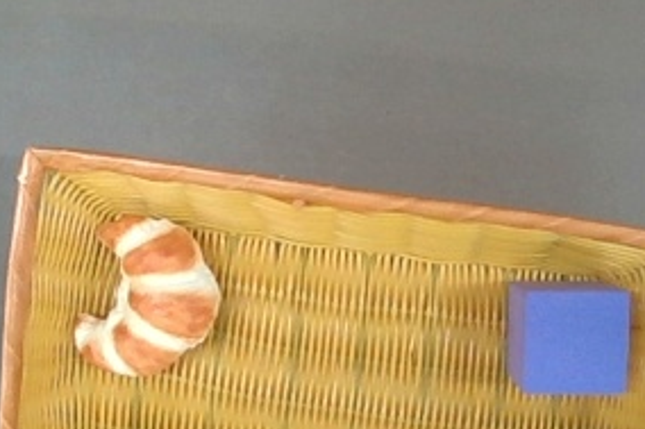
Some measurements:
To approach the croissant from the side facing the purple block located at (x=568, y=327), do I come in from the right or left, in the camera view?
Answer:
Right
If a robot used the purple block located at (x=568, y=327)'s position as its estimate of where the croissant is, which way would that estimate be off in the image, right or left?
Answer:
Right
